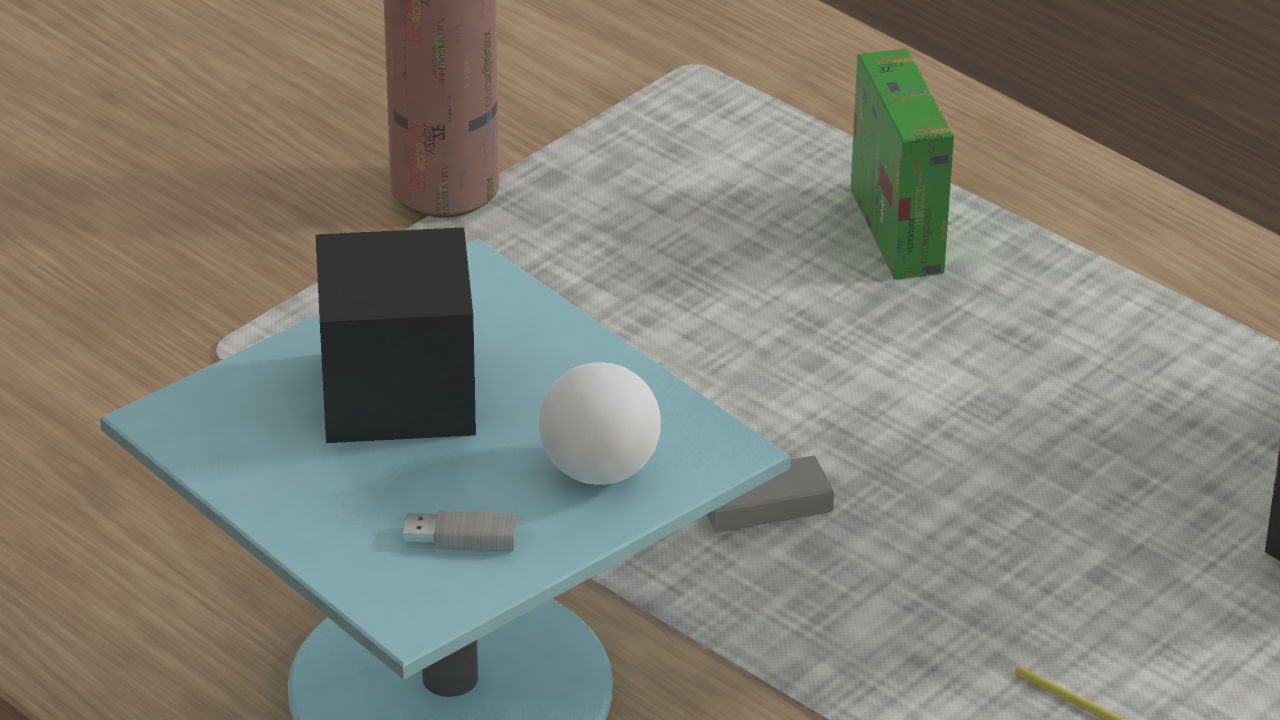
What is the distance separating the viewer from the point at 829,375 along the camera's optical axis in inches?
68.02

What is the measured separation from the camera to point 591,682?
5.078ft

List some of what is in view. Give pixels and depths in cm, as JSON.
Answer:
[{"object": "cube", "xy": [396, 335], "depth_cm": 144.1}, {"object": "ball", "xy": [599, 423], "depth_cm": 141.8}]

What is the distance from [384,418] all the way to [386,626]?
0.366 feet

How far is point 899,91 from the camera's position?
177.4 cm

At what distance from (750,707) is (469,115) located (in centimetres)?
37.8

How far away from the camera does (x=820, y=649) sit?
1.575m

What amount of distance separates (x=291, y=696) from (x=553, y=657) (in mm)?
110

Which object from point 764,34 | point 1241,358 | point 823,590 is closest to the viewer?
point 823,590

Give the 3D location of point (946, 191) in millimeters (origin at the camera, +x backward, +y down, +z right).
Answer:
(-1763, -79, 144)

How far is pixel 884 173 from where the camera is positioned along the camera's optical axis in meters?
1.780

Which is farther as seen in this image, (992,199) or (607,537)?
(992,199)

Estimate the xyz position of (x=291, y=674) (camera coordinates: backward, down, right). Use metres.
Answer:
(-1.552, 0.130, -0.144)

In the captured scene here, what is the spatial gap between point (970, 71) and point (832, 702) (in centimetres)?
179.1

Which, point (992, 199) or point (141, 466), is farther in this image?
point (992, 199)

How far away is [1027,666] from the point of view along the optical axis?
1567 mm

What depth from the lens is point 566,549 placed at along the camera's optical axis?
141.8cm

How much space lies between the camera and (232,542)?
5.350 feet
